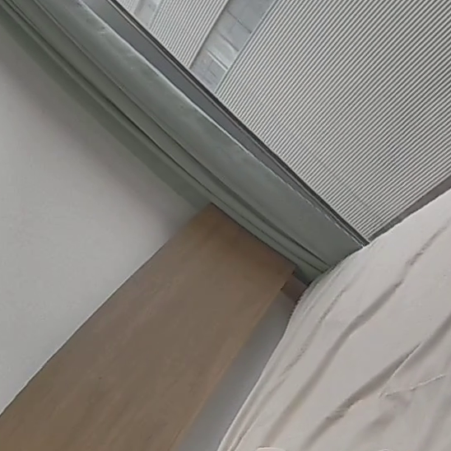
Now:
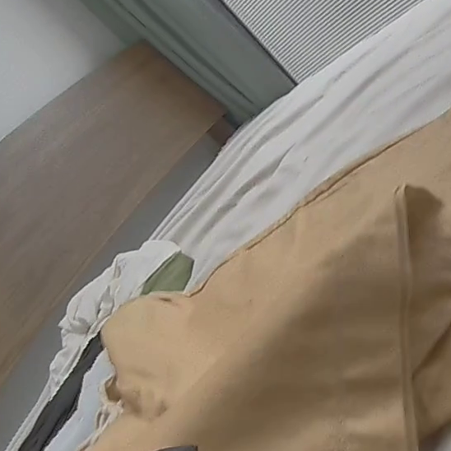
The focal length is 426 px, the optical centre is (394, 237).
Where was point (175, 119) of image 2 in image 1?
[250, 282]
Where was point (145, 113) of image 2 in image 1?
[221, 279]
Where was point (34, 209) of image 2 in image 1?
[126, 385]
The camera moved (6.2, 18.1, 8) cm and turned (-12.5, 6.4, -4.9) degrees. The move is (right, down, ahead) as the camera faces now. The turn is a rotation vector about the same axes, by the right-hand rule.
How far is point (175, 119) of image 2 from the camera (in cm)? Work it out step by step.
Match in image 1: (250, 282)
Lens distortion: too large to triangulate
Estimated depth: about 125.5 cm
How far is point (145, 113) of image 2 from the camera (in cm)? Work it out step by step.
Match in image 1: (221, 279)
Lens distortion: too large to triangulate
Estimated depth: about 118.1 cm
